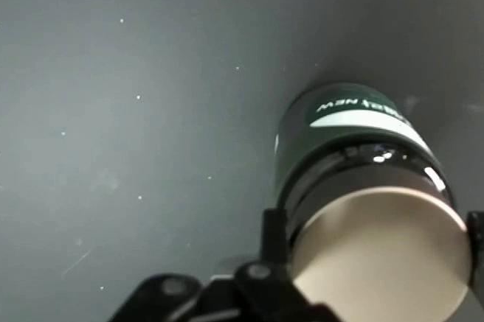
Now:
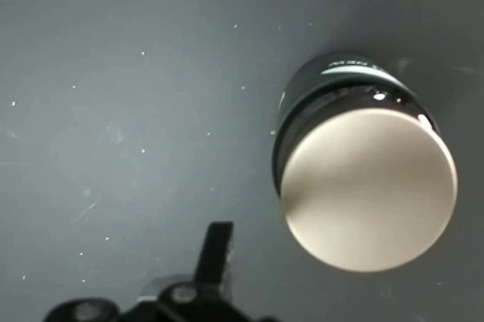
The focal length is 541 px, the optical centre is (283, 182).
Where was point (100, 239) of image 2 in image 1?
[93, 288]
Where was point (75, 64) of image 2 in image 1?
[62, 110]
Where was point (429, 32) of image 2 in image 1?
[433, 69]
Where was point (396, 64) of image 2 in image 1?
[403, 101]
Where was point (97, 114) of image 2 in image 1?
[86, 161]
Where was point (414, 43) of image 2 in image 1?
[417, 81]
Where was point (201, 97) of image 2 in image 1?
[197, 141]
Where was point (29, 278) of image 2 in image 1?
out of view
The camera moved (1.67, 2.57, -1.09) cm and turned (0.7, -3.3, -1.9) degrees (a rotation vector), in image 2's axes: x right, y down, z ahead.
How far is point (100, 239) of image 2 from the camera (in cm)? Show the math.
Match in image 1: (93, 288)
Lens distortion: small
With the camera's turn undone = (93, 288) rotated by (-0.7, 3.3, 1.9) degrees = (124, 287)
Parallax in y = 287 − 239 = 48 px
Pixels from centre = 287 − 182 = 105 px
Depth = (focal length × move down − pixels from centre × move ahead) ÷ parallax = (541 × 2.57 − 105 × (-1.09)) ÷ 48 = (1390.37 − (-114.45)) ÷ 48 = 1504.82 ÷ 48 = 31.4 cm
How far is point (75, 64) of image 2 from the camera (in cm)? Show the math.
Match in image 1: (62, 110)
Lens distortion: small
With the camera's turn undone = (62, 110) rotated by (-0.7, 3.3, 1.9) degrees = (100, 112)
Parallax in y = 112 − 64 = 48 px
Pixels from centre = 112 − 182 = -70 px
Depth = (focal length × move down − pixels from centre × move ahead) ÷ parallax = (541 × 2.57 − (-70) × (-1.09)) ÷ 48 = (1390.37 − 76.3) ÷ 48 = 1314.07 ÷ 48 = 27.4 cm
